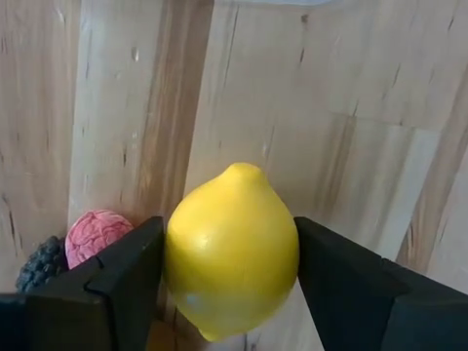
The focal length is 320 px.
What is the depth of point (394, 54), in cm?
10.7
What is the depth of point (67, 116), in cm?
11.6
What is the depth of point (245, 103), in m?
0.113
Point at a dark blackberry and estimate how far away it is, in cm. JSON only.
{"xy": [45, 264], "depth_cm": 11.7}
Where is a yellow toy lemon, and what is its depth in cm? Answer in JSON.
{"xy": [232, 237], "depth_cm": 8.7}
